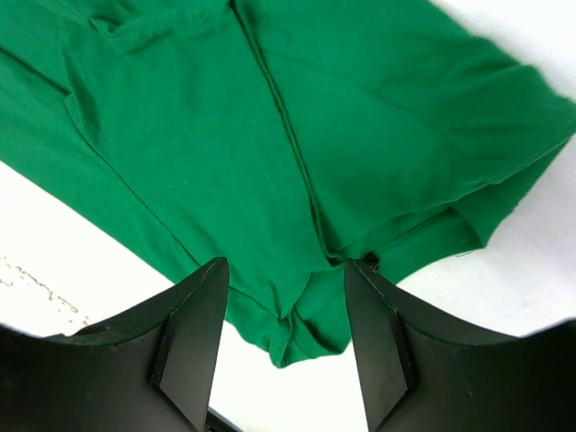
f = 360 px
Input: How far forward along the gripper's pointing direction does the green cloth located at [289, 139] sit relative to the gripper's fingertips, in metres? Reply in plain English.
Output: Counting only the direction the gripper points, the green cloth located at [289, 139] is ahead of the jaw tips by 0.076 metres.
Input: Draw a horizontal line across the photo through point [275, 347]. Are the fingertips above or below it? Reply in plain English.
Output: The fingertips appear above point [275, 347] in the photo.
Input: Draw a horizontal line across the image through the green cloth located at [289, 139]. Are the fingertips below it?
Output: Yes.
